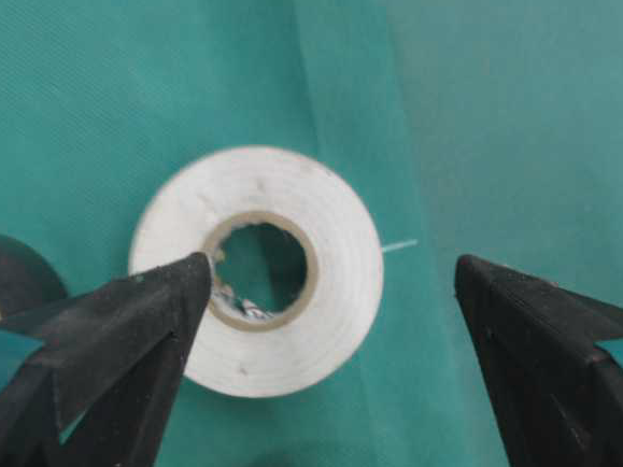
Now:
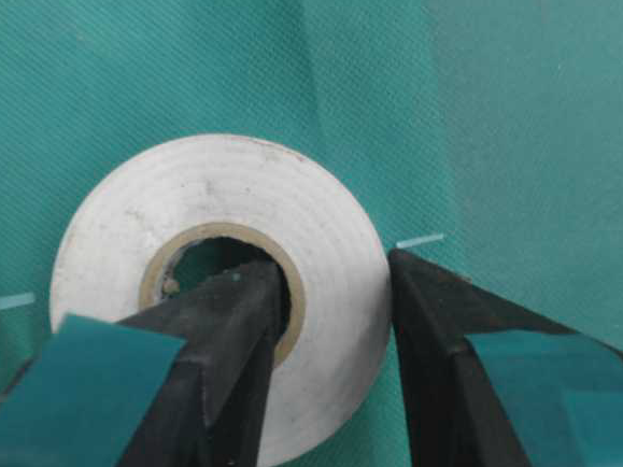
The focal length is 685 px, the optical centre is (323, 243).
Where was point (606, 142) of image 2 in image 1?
[539, 167]
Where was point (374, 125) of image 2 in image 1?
[362, 159]
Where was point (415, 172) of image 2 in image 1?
[394, 194]
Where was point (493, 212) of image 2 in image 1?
[454, 223]
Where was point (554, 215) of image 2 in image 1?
[502, 224]
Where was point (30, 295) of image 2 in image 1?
hidden
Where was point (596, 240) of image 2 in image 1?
[536, 242]
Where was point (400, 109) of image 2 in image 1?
[381, 147]
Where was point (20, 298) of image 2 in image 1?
hidden
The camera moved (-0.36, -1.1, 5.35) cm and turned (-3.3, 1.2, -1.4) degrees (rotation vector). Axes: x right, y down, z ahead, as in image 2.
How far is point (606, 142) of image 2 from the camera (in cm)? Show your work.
In image 1: (539, 167)
Lens distortion: small
Corrected for the turn = (539, 167) rotated by (3.3, -1.2, 1.4) degrees = (527, 133)
Parallax in x = 527 - 606 = -79 px
Pixels from centre = 527 - 323 = 204 px
Depth = (focal length · move right - pixels from centre · move ahead) / parallax = (685 · (-0.36) - 204 · 5.35) / (-79) = (-246.6 - 1091.4) / (-79) = -1338 / (-79) = 16.9 cm
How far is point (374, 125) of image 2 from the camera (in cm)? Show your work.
In image 1: (362, 159)
Lens distortion: small
Corrected for the turn = (362, 159) rotated by (3.3, -1.2, 1.4) degrees = (350, 120)
Parallax in x = 350 - 374 = -24 px
Pixels from centre = 350 - 323 = 27 px
Depth = (focal length · move right - pixels from centre · move ahead) / parallax = (685 · (-0.36) - 27 · 5.35) / (-24) = (-246.6 - 144.45) / (-24) = -391.05 / (-24) = 16.3 cm
